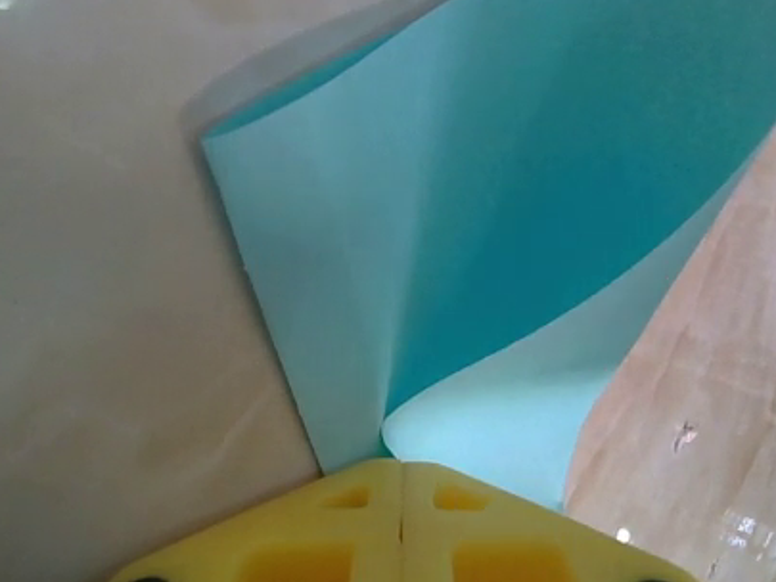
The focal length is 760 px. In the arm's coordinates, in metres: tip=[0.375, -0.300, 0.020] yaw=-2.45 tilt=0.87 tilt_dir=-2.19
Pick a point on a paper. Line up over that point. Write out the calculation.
Paper: at (470, 203)
Going straight down, the gripper lands at: (385, 490)
Offset right in the picture ≈ 0.014 m
Offset up in the picture ≈ 0.035 m
Picture right, in the arm's axes = (cos(yaw), sin(yaw)) = (cos(-2.45), sin(-2.45)) = (-0.770, -0.638)
Picture up, in the arm's axes = (-sin(yaw), cos(yaw)) = (0.638, -0.770)
Move = offset right × picture right + offset up × picture up = 0.014 × (-0.770, -0.638) + 0.035 × (0.638, -0.770) = (0.012, -0.036) m
New position = tip + move = (0.375, -0.300) + (0.012, -0.036) = (0.387, -0.336) m
Distance to move = √(0.012² + (-0.036)²) = 0.038 m
Lined up to begin with (within 0.02 m)? 0.038 ≥ 0.02, so no
